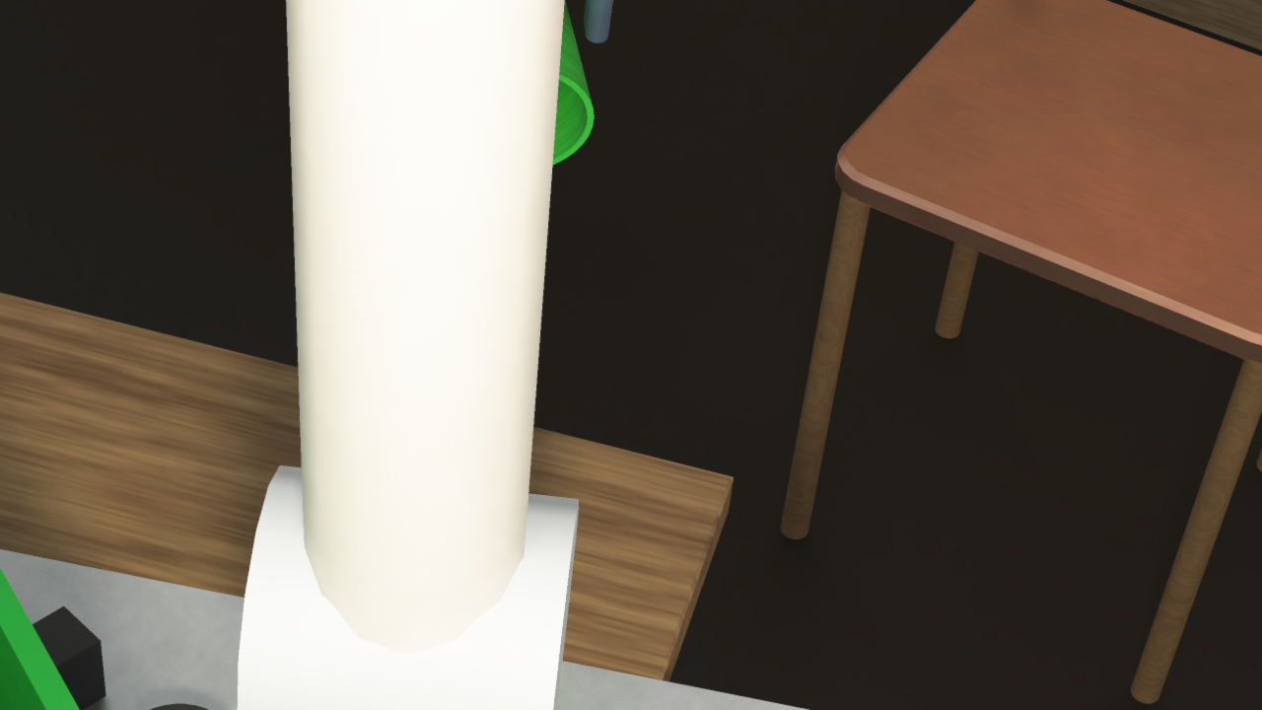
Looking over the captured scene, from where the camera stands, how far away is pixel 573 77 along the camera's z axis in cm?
103.3

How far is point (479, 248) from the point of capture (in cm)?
72.4

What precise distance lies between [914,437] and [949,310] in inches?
7.04

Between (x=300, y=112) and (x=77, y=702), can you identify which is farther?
(x=77, y=702)

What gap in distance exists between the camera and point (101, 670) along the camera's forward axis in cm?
106.2

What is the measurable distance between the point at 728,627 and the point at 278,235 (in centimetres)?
74.6

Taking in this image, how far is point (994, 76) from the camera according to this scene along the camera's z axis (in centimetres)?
217.4

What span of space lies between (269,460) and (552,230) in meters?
1.50

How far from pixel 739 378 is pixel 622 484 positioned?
1.31 m

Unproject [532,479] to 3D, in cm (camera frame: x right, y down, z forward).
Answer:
(-5.1, 6.5, 120.8)

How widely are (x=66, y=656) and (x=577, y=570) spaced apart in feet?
0.85

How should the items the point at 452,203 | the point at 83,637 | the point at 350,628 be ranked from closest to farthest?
the point at 452,203 → the point at 350,628 → the point at 83,637

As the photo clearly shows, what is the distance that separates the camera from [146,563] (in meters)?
1.14

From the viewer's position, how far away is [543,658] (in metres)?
0.86

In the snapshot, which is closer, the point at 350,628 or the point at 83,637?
the point at 350,628

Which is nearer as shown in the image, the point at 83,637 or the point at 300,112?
the point at 300,112

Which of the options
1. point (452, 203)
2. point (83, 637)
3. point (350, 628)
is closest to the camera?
point (452, 203)

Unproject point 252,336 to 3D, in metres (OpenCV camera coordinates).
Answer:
(-0.407, -0.020, 2.504)

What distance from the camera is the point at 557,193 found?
2.74 meters

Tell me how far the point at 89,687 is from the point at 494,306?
1.347 ft

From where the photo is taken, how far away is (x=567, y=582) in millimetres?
870

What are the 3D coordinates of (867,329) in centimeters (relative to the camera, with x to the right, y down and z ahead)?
(26.4, -2.8, 260.0)

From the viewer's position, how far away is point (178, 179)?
2.70m
